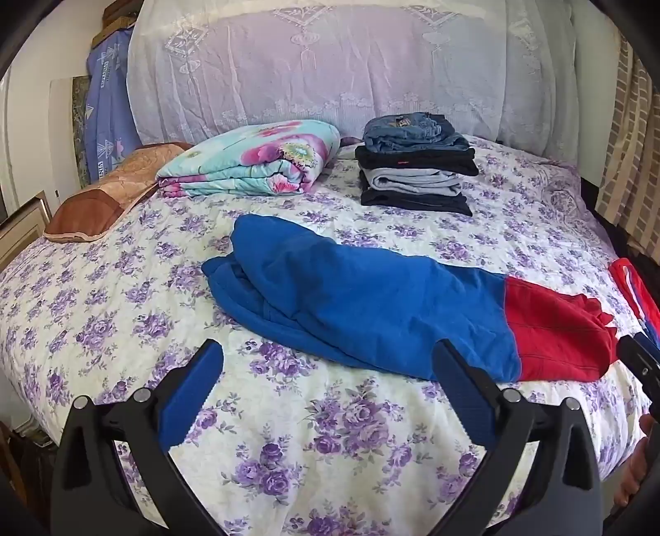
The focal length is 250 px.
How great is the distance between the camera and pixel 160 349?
212 mm

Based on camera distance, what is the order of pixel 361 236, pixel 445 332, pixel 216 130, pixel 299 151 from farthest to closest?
pixel 216 130 → pixel 299 151 → pixel 361 236 → pixel 445 332

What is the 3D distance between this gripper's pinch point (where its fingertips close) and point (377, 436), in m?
0.112

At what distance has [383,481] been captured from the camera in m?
0.135

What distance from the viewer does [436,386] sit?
20.3 cm

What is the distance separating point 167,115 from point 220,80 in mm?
289

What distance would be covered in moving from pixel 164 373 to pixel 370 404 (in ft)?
0.624

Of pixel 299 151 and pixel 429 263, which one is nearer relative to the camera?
pixel 429 263

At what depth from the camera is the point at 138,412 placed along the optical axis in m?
0.052

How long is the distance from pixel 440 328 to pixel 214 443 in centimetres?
23.6

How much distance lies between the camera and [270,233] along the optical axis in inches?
11.79

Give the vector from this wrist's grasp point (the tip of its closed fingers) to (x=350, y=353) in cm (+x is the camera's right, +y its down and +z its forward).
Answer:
(2.1, 3.9, 8.8)

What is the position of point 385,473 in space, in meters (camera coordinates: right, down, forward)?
(0.044, 0.151, 0.141)

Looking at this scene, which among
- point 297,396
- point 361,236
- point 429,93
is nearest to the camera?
point 297,396

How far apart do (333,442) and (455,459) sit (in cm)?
10.2

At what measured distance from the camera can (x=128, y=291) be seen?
28.0 cm

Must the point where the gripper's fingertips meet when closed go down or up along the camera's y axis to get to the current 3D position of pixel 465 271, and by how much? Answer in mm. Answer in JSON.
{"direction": "up", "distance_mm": 34}

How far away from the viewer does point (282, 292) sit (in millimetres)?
240

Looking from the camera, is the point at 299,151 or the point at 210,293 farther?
the point at 299,151

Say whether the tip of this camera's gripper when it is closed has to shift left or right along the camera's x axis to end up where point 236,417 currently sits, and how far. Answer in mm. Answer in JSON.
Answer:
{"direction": "left", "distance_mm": 70}

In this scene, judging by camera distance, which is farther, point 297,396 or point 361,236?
point 361,236

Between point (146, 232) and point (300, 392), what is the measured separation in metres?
0.443

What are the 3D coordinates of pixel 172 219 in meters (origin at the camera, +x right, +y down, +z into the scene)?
(-0.326, -0.108, 0.458)

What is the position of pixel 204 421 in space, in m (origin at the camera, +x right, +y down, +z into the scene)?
(-0.096, 0.118, 0.157)

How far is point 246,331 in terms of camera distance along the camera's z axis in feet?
0.778

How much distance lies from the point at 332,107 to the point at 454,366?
0.904 metres

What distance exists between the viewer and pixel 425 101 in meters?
0.677
